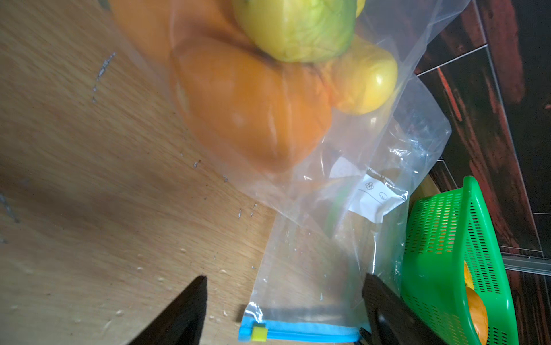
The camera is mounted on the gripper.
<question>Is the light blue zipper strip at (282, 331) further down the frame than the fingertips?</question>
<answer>Yes.</answer>
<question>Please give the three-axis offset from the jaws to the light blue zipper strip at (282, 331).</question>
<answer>0.0 cm to the left, 11.6 cm down, 3.7 cm forward.</answer>
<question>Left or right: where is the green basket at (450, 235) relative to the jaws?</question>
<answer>Right.</answer>
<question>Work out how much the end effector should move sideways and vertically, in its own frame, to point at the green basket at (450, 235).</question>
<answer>23.7 cm to the right, 10.6 cm down.</answer>
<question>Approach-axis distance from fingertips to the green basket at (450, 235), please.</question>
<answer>14.4 cm.</answer>
